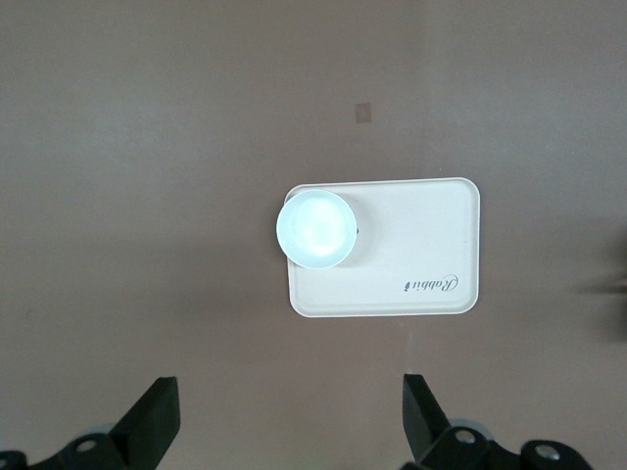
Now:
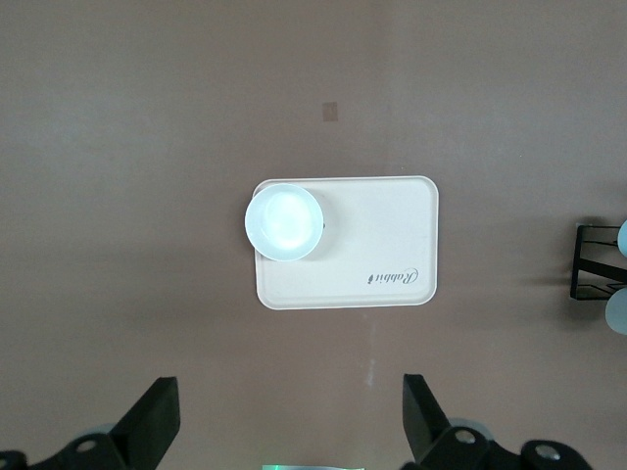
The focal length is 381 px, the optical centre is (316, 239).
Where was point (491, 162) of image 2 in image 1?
[539, 160]
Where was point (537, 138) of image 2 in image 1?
[592, 132]
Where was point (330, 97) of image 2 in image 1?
[363, 97]
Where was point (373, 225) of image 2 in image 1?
[410, 230]
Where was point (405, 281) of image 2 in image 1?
[444, 288]
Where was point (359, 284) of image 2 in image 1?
[395, 292]
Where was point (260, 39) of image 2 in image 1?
[289, 41]
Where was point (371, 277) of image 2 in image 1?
[408, 284]
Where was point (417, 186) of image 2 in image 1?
[457, 188]
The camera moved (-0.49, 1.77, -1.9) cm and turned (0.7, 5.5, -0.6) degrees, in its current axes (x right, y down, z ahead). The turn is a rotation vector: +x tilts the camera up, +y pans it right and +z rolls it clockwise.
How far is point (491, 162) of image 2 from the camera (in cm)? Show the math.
Match in image 1: (539, 160)
Lens distortion: small
Corrected for the turn = (539, 160) rotated by (-0.7, -5.5, 0.6) degrees = (493, 171)
Shift in y = 171 − 162 = 9 px, too small to triangulate
Depth by eye ≈ 62.7 cm
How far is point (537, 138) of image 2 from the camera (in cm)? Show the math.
Match in image 1: (592, 132)
Lens distortion: small
Corrected for the turn = (592, 132) rotated by (-0.7, -5.5, 0.6) degrees = (540, 146)
Shift in y = 146 − 138 = 8 px, too small to triangulate
Depth by eye ≈ 62.3 cm
